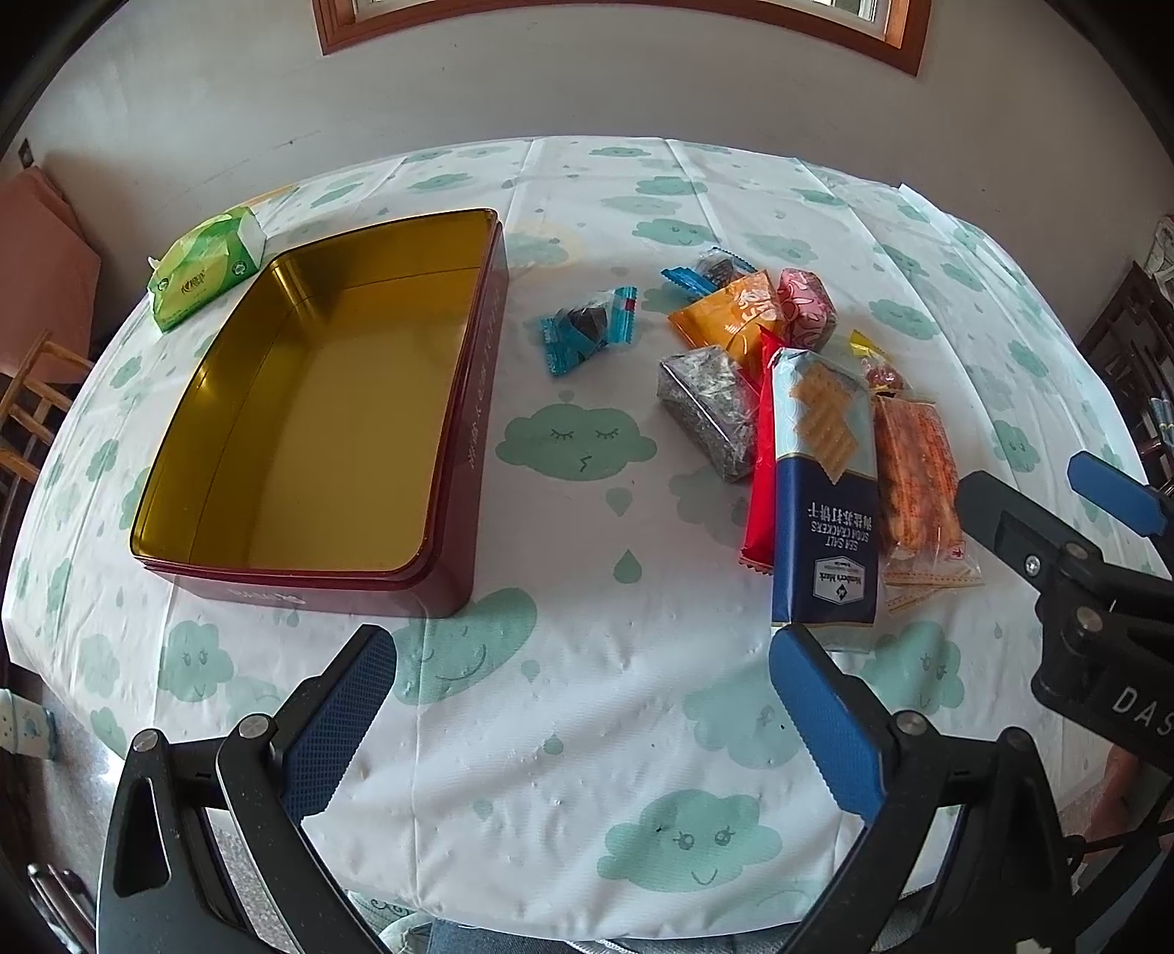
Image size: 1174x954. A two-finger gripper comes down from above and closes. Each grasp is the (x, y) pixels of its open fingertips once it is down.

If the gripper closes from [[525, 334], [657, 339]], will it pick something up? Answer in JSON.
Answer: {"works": true}

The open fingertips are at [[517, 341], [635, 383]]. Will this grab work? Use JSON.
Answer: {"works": false, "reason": "slips"}

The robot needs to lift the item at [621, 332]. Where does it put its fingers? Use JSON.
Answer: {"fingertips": [[530, 336], [655, 335]]}

